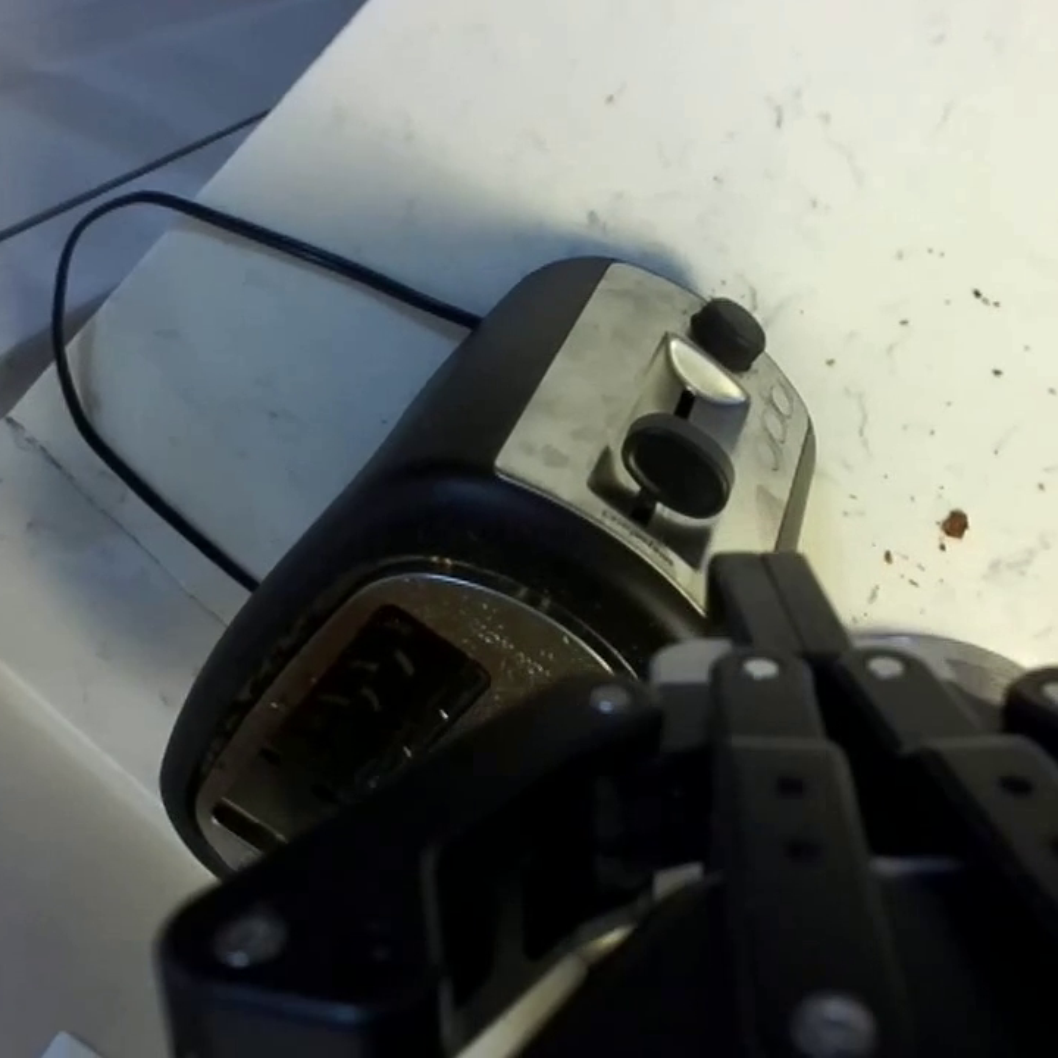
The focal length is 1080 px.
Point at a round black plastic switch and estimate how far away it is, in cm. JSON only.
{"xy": [675, 460], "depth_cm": 31.4}
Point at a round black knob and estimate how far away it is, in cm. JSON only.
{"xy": [726, 332], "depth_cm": 39.1}
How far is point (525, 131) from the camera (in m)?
0.42
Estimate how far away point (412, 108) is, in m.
0.43
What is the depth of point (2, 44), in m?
0.72
